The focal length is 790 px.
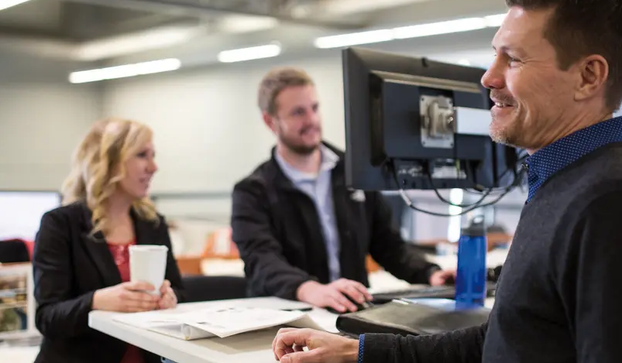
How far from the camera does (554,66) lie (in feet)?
3.42

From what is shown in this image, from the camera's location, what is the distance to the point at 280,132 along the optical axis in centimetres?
240

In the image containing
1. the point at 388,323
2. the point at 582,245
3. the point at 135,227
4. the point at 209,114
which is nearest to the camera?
the point at 582,245

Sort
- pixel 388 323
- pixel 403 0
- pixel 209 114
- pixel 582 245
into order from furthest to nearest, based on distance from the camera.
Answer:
pixel 209 114
pixel 403 0
pixel 388 323
pixel 582 245

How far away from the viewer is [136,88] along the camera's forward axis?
37.9 feet

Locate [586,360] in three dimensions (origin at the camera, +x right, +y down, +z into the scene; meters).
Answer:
(0.32, 0.21, 0.91)

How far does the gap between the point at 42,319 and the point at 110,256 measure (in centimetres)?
24

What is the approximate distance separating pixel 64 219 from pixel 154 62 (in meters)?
8.33

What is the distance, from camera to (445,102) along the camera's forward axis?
75.7 inches

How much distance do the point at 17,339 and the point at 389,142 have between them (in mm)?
1806

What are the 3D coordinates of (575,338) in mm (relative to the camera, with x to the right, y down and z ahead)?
(319, 189, 941)

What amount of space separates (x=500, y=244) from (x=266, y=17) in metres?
3.56

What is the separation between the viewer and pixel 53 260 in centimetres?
207

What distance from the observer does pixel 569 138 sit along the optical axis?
1048 mm

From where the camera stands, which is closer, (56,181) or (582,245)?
(582,245)

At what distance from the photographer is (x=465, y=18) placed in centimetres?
540

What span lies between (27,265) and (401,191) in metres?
1.65

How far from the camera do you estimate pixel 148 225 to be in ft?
7.40

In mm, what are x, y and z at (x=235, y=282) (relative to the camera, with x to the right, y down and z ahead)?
(-275, 369, 2895)

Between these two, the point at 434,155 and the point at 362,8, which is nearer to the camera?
the point at 434,155

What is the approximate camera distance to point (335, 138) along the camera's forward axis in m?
8.43

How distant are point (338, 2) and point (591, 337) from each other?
7.95 metres

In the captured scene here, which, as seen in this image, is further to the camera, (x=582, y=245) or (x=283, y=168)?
(x=283, y=168)
